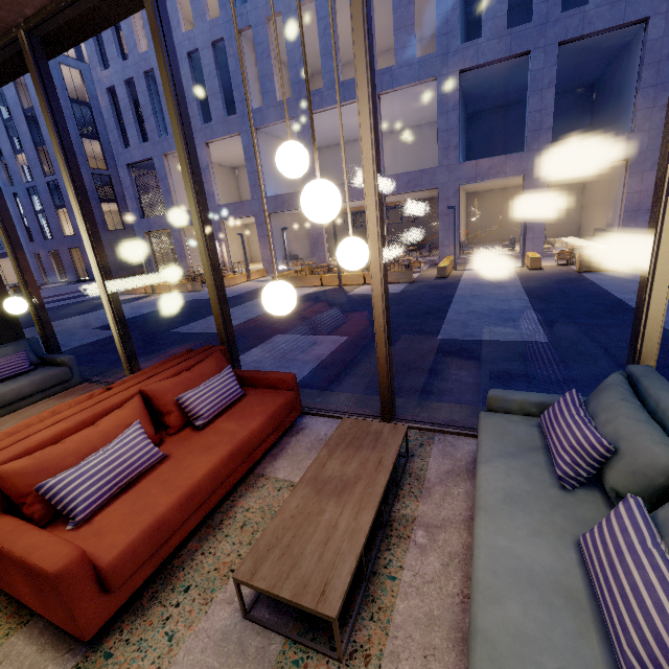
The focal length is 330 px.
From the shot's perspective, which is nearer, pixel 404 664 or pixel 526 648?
pixel 526 648

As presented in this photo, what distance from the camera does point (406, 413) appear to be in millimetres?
3695

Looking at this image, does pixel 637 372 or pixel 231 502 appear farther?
pixel 231 502

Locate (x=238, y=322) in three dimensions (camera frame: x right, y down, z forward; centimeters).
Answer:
(-300, -38, 1049)

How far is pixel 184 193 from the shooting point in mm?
25891

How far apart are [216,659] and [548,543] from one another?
1751mm

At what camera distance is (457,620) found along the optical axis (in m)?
1.75

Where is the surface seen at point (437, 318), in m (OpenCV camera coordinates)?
(2.63, -0.41, 8.53)

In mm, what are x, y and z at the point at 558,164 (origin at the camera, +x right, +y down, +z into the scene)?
(10390, -7871, 15500)

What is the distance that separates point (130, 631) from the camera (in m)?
1.87

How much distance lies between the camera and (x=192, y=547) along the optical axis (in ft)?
7.70

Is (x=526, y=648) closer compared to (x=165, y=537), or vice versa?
(x=526, y=648)

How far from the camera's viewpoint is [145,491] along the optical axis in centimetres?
226

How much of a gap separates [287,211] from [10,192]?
38.2 meters

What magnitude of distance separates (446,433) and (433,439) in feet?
0.54

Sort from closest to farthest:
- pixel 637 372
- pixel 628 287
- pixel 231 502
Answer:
1. pixel 637 372
2. pixel 231 502
3. pixel 628 287

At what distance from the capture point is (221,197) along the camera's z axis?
29438 millimetres

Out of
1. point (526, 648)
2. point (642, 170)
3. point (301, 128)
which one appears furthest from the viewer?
point (301, 128)

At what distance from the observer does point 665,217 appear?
7.10 feet

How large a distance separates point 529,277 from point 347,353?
9.14m

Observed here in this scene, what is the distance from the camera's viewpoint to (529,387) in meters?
4.73

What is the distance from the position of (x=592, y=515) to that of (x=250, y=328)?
877 centimetres

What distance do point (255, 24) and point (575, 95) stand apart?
19.4 meters
